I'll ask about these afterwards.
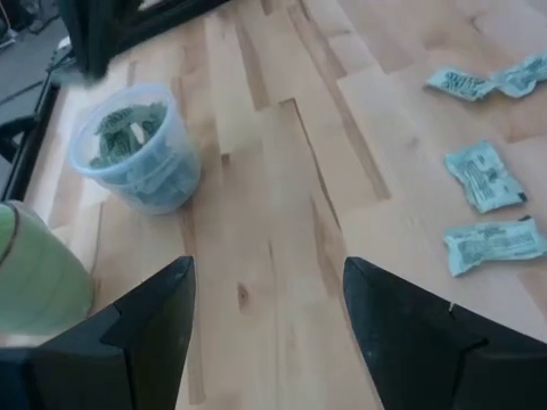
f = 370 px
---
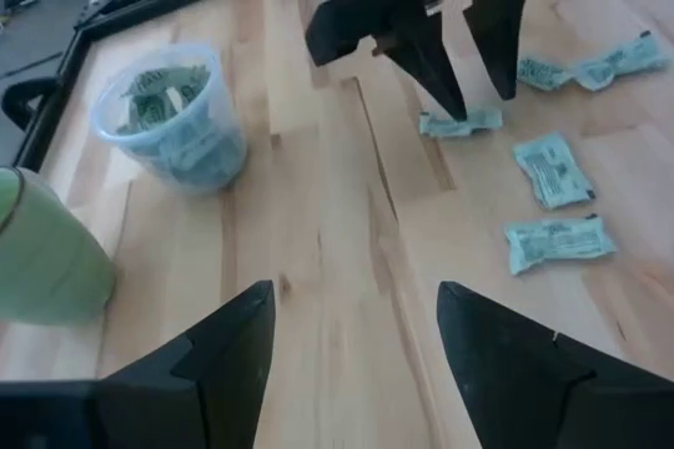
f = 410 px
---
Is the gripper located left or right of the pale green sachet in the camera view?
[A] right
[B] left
B
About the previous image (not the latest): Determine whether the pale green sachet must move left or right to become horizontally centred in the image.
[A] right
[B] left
B
